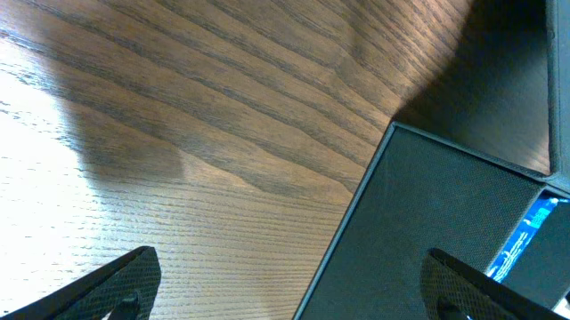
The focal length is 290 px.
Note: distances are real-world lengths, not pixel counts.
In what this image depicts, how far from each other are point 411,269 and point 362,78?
10.3 cm

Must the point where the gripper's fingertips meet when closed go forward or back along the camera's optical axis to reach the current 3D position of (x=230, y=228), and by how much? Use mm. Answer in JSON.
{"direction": "forward", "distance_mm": 57}

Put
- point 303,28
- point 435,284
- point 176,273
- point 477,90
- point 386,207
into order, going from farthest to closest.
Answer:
1. point 477,90
2. point 386,207
3. point 176,273
4. point 303,28
5. point 435,284

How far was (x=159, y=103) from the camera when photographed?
4.43 inches

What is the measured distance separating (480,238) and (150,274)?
0.135 metres

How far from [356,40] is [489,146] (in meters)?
0.177

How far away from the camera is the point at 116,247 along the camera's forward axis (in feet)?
0.419

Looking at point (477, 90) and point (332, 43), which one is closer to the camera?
point (332, 43)

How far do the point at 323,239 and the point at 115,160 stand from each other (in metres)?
0.132

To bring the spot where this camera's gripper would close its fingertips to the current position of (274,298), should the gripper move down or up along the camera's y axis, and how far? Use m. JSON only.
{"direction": "down", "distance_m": 0.059}

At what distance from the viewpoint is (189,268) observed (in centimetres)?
15.1

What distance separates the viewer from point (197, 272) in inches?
6.08

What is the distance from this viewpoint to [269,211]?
0.160 metres

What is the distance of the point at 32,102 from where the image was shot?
94mm

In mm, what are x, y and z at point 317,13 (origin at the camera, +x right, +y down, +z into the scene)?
(13, -65, 127)

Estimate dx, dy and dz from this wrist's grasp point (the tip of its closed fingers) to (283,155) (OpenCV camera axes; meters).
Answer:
(-0.001, -0.037, 0.054)

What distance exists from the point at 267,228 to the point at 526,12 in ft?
0.739

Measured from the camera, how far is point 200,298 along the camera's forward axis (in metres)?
0.163

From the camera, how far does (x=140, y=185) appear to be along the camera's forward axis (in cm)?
12.2

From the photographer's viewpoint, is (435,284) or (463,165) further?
(463,165)

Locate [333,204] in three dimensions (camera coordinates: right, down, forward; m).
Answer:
(0.029, 0.028, 0.182)

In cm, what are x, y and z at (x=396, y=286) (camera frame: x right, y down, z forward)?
(5.9, 6.8, 15.4)

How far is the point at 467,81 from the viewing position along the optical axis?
0.194 metres

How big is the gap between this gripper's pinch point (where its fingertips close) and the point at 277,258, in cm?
8.7

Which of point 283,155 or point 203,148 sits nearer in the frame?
point 203,148

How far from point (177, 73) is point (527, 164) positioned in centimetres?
34.5

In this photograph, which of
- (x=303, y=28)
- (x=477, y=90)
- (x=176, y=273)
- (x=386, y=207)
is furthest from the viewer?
(x=477, y=90)
